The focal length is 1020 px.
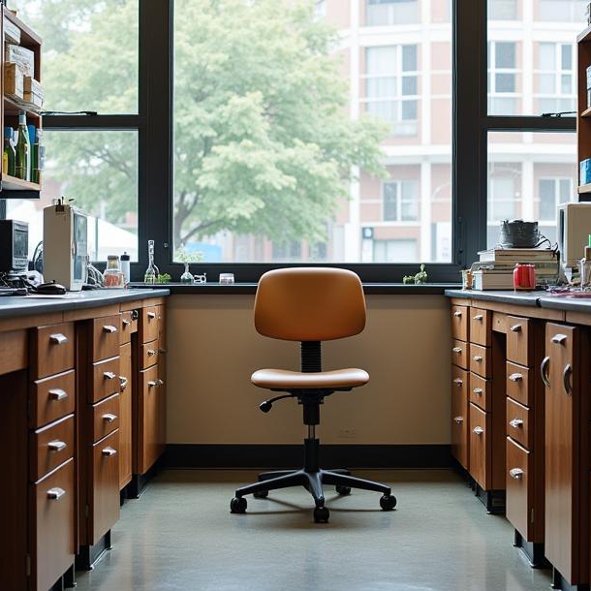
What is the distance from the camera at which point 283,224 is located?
569 centimetres

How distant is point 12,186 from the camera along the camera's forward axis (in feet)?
15.1

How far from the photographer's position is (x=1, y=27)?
14.3 ft

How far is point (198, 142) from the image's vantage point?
567 centimetres

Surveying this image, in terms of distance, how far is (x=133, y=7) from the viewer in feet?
18.3

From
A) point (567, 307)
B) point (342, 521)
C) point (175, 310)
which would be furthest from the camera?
point (175, 310)

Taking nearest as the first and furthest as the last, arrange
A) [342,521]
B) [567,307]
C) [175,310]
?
1. [567,307]
2. [342,521]
3. [175,310]

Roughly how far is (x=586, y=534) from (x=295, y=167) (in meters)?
3.27

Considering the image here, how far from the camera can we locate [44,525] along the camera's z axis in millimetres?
2817

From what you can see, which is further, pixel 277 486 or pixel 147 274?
pixel 147 274

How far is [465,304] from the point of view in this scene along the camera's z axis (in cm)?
484

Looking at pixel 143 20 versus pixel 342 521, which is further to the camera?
pixel 143 20

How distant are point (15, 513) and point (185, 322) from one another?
272 centimetres

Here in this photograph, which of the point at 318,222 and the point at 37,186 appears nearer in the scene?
the point at 37,186

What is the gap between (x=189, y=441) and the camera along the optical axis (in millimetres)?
5414

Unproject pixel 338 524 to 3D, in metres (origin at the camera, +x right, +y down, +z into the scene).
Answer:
(0.17, 0.92, 4.12)

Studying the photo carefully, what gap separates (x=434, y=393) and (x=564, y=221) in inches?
50.1

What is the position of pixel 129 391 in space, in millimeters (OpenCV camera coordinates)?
(-705, 409, 4344)

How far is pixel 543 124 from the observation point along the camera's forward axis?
5.56m

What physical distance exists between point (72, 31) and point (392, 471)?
116 inches

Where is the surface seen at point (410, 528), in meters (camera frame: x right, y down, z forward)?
(0.45, 0.92, 4.03)

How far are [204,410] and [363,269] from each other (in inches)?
45.6

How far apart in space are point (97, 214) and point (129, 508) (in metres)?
1.84
